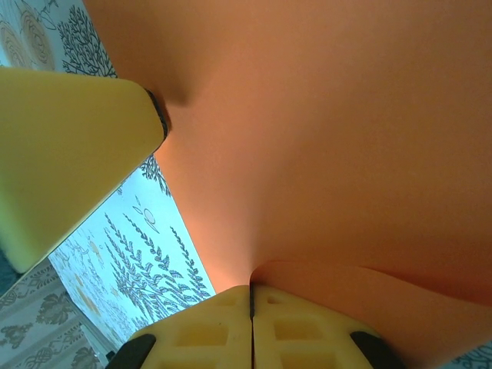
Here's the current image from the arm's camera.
What left/right and up/down correction puts the paper at pixel (323,115) dead ahead of the jaws?
Right 1.2cm, up 6.0cm.

